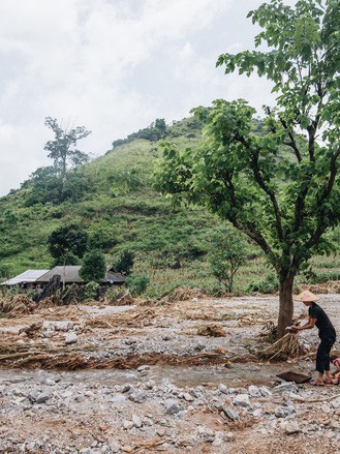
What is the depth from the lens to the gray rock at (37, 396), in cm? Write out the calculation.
Edges: (27, 396), (50, 397)
True size across the line of sight: about 37.1 cm
Size in the image = sqrt((50 - 27)^2 + (397 - 396)^2) = 23 px
Focal length: about 350 px
Distance = focal length * true size / size in the image = 350 * 37.1 / 23 = 564.6 cm
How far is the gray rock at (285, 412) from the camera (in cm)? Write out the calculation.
Edges: (274, 412), (295, 412)
True size across the line of sight: about 30.7 cm
Size in the image = 295 - 274 = 21 px
Distance = focal length * true size / size in the image = 350 * 30.7 / 21 = 511.7 cm
